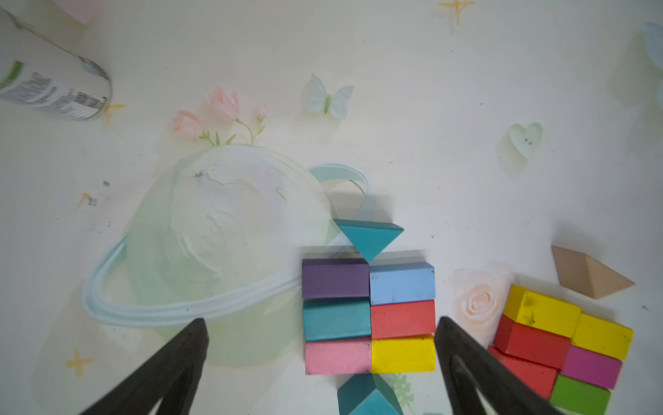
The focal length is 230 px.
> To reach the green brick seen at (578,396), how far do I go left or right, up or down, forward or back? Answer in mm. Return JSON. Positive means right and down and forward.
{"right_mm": 249, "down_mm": 174, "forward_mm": 59}
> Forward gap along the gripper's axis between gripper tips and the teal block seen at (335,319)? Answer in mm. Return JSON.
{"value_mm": 77}
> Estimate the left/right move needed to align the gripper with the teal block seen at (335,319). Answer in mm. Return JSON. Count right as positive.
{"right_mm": 9}
